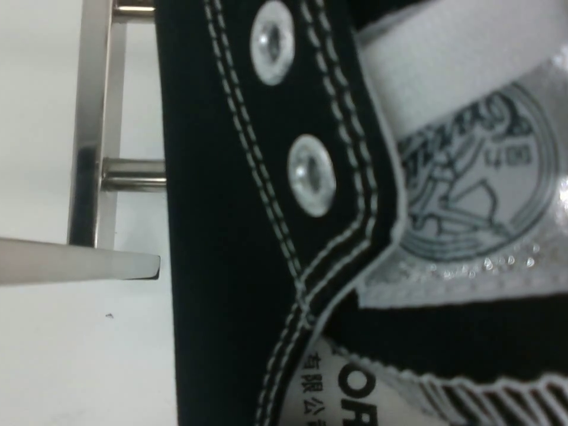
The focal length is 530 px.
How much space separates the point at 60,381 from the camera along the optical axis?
245mm

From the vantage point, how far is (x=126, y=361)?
24.6 centimetres

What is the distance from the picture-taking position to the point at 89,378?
0.245 m

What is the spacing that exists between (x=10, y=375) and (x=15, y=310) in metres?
0.029

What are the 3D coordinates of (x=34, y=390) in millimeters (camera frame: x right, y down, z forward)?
(-114, 81, 245)

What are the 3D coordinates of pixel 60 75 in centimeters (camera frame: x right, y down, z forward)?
(-10.9, -6.7, 26.3)

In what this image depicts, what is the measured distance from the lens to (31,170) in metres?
0.257

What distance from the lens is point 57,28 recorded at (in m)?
0.265

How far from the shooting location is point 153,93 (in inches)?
10.23

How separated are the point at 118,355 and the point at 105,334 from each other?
0.45 inches

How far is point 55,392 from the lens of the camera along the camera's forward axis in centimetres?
24.5

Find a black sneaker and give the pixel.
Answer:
(225, 236)

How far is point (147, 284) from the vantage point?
0.251m

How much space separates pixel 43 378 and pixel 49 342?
0.053ft

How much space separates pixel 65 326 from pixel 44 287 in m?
0.021
